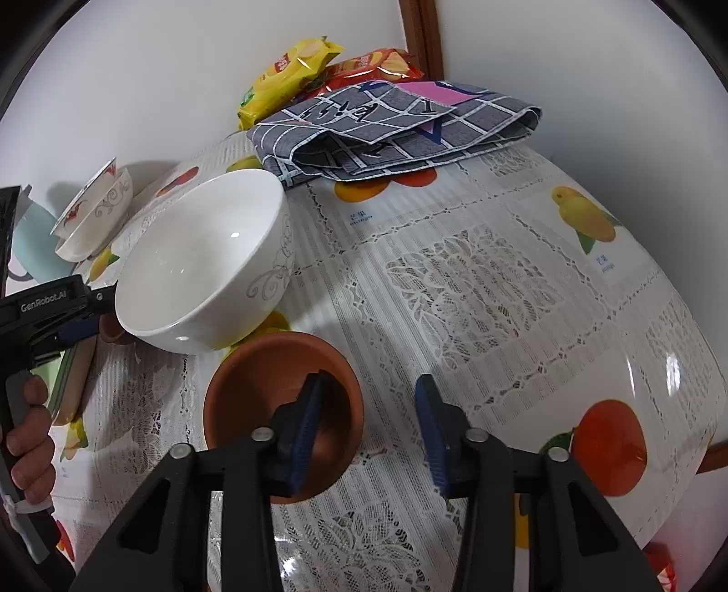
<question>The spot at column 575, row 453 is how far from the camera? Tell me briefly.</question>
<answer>Maybe 89 millimeters.</answer>
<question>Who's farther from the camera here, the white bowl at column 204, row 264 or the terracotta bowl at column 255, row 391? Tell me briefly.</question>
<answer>The more distant is the white bowl.</answer>
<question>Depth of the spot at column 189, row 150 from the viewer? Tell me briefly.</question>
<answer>Depth: 389 millimeters.</answer>
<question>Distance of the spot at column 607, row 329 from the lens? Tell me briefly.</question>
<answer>The camera is 113 millimeters from the spot at column 607, row 329.</answer>
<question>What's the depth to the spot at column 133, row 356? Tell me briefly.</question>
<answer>That's 166 millimeters.</answer>
